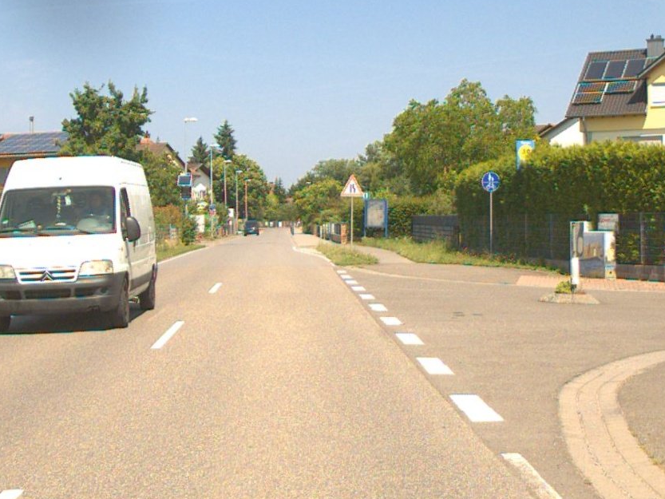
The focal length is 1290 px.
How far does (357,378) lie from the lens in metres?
12.4

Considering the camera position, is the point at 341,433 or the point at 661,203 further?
the point at 661,203

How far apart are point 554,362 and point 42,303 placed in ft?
25.9

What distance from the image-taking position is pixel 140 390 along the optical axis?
1145 centimetres

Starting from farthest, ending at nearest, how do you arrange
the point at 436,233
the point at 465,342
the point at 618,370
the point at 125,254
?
the point at 436,233, the point at 125,254, the point at 465,342, the point at 618,370

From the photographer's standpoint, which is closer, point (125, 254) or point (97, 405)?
point (97, 405)

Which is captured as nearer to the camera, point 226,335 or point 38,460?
point 38,460

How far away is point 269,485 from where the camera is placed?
7.33 metres

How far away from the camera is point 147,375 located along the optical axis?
12456mm

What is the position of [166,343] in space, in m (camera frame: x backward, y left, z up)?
(-15.60, 2.01, -1.08)

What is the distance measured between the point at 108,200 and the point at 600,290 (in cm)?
1234

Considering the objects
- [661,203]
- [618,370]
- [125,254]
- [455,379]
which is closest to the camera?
[455,379]

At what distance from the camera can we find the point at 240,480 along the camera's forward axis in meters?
7.56

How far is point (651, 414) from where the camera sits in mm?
10113

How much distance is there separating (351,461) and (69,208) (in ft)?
41.5

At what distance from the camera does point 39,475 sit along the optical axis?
763 centimetres

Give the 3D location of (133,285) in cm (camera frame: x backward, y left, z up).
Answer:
(-1926, 298, -52)

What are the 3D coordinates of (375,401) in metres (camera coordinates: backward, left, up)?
(-10.88, -0.36, -1.22)

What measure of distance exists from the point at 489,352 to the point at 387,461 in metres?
6.96

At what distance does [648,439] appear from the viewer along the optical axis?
8.89m

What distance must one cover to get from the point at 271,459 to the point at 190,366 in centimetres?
526

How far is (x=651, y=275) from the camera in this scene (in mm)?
32162

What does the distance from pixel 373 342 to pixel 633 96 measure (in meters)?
60.4
